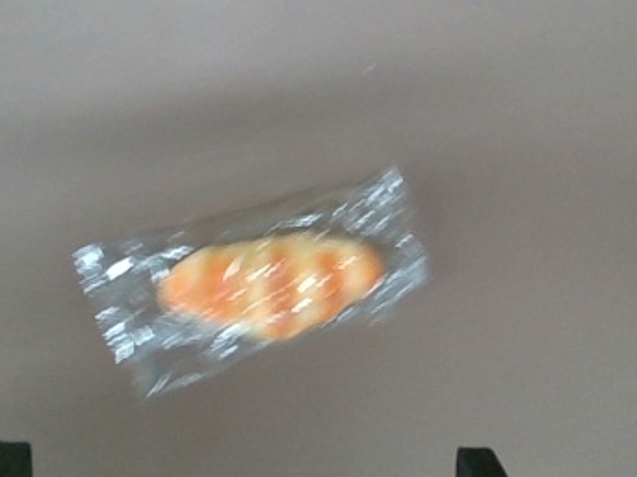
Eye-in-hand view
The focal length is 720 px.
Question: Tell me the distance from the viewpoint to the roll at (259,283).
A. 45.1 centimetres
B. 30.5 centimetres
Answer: A. 45.1 centimetres

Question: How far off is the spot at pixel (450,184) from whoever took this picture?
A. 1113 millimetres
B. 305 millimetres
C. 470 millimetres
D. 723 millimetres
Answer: C. 470 millimetres

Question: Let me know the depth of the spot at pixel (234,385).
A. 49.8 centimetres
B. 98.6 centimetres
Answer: A. 49.8 centimetres

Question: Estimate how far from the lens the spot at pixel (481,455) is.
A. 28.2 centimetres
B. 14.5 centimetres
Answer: B. 14.5 centimetres

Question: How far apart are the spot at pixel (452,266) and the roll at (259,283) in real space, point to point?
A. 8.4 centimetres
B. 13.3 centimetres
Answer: B. 13.3 centimetres

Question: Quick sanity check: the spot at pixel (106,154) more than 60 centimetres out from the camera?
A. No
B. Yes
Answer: A. No

